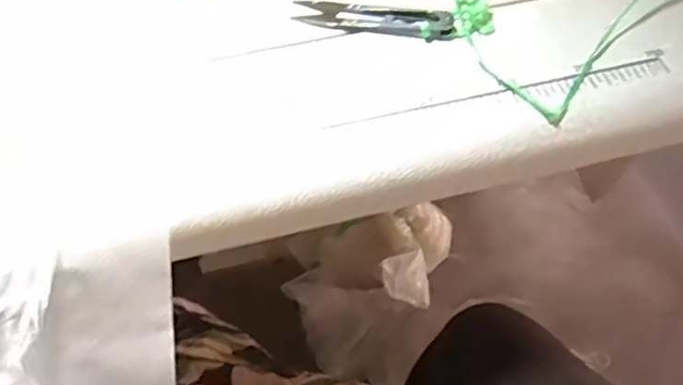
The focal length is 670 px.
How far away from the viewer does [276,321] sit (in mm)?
945

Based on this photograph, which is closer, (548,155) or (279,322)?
(548,155)

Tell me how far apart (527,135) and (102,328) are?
0.851ft

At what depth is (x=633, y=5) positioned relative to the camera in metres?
0.427

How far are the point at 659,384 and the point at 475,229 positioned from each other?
0.300 m

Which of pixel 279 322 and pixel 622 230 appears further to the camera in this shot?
pixel 279 322

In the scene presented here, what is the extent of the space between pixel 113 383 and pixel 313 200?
153 millimetres

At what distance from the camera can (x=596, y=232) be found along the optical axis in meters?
0.880

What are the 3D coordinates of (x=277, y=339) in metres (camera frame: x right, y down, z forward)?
(-0.092, 0.210, 0.950)

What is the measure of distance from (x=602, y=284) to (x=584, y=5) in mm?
514

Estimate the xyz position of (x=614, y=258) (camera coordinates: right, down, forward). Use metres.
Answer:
(0.336, 0.081, 0.846)

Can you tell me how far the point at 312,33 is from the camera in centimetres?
41.4

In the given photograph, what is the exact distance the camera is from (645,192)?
80.5cm

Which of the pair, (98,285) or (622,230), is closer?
(98,285)

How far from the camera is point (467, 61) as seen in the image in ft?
1.332

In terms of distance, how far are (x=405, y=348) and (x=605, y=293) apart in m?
0.257

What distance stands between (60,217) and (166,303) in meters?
0.074

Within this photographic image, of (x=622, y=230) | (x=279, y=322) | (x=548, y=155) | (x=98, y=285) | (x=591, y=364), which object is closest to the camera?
(x=98, y=285)

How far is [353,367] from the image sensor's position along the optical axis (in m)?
0.856

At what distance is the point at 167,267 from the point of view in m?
0.355

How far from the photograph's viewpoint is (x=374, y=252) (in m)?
0.560

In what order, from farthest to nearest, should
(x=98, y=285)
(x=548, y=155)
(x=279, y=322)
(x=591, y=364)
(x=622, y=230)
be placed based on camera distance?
1. (x=279, y=322)
2. (x=622, y=230)
3. (x=591, y=364)
4. (x=548, y=155)
5. (x=98, y=285)

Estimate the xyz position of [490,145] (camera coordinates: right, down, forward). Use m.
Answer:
(0.085, -0.027, 0.388)
